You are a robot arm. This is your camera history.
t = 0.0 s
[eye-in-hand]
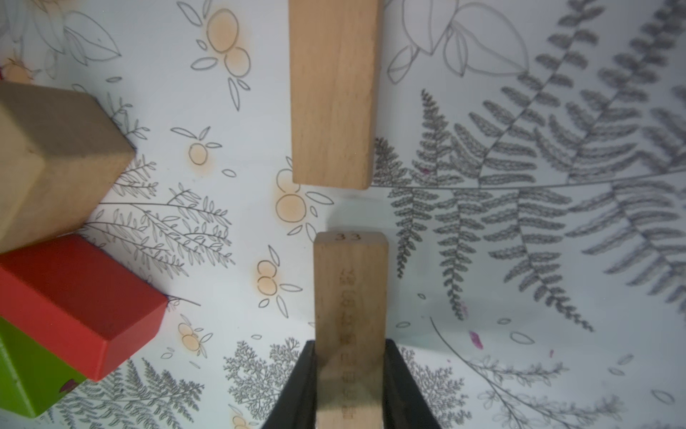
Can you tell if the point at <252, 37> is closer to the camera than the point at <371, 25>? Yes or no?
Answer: no
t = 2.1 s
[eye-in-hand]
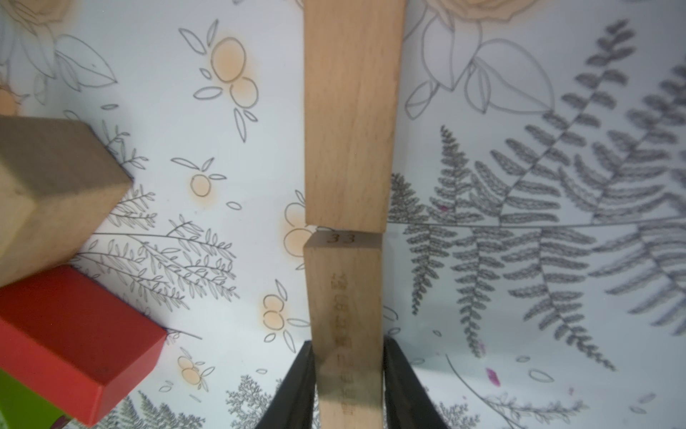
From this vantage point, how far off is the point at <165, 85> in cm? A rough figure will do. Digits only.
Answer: 9
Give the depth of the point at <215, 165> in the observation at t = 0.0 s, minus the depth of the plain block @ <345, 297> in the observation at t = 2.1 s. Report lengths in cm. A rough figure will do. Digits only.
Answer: 2
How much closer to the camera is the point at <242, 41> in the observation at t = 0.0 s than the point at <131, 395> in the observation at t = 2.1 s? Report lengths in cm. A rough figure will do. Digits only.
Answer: 5
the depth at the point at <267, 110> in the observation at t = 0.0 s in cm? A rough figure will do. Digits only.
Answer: 9
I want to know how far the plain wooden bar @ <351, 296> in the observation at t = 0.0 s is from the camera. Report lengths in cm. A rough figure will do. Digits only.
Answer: 8
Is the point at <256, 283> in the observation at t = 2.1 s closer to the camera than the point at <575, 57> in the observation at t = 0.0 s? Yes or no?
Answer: no
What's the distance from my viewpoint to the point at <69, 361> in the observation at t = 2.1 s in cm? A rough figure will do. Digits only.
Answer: 9
